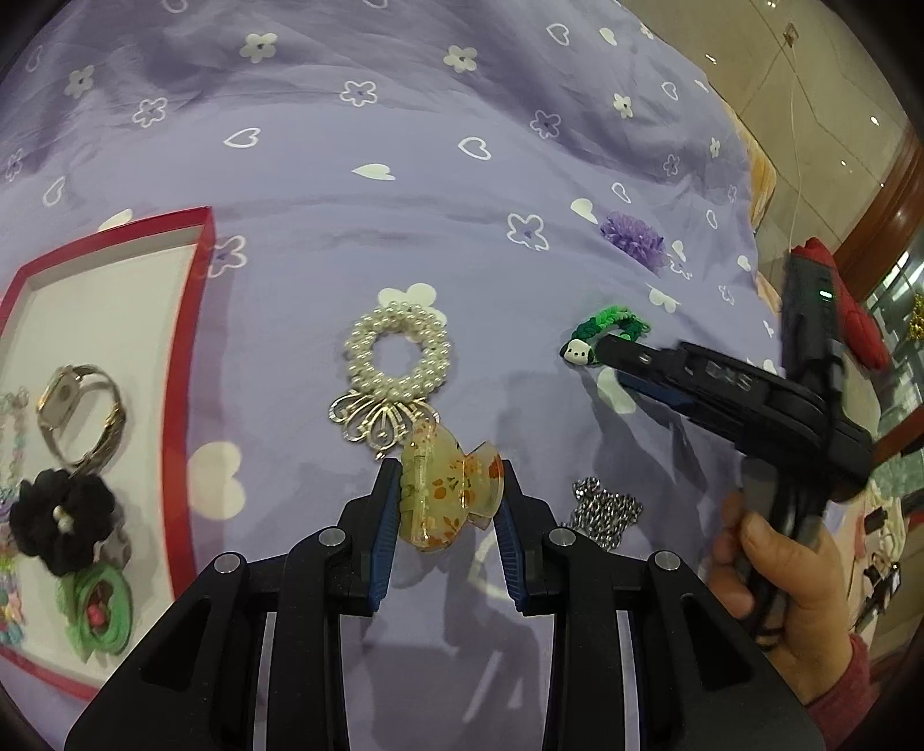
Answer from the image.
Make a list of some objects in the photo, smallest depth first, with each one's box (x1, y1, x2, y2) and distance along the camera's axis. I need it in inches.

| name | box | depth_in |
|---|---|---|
| silver chain | [565, 477, 643, 552] | 6.7 |
| pearl bracelet | [329, 302, 451, 459] | 6.8 |
| purple flower hair tie | [600, 212, 666, 273] | 12.5 |

